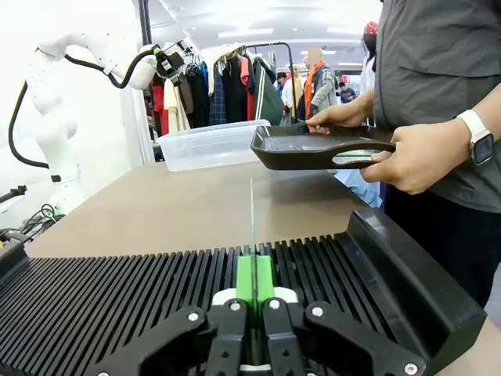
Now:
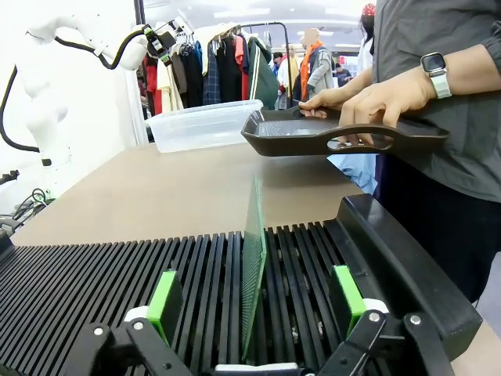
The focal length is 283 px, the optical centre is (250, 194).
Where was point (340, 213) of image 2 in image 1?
[349, 226]
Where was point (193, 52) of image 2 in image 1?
[199, 72]
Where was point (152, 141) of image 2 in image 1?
[161, 160]
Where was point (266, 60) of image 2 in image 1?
[271, 80]
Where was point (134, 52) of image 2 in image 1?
[143, 72]
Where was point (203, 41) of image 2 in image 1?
[209, 61]
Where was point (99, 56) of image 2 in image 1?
[109, 74]
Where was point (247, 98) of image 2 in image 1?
[253, 118]
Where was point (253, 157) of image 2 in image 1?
[260, 175]
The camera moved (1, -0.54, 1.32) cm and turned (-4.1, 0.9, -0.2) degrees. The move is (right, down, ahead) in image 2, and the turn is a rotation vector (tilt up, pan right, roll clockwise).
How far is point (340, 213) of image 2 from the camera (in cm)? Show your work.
Same point in image 1: (349, 226)
Lens distortion: small
With the camera's turn undone = (349, 226) rotated by (4.1, -0.9, 0.2) degrees = (343, 206)
Parallax in y = 206 - 213 = -7 px, too small to triangulate
Depth by eye ≈ 26.8 cm
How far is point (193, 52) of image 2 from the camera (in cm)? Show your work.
Same point in image 1: (199, 72)
Lens distortion: too large to triangulate
Depth by eye ≈ 182.6 cm
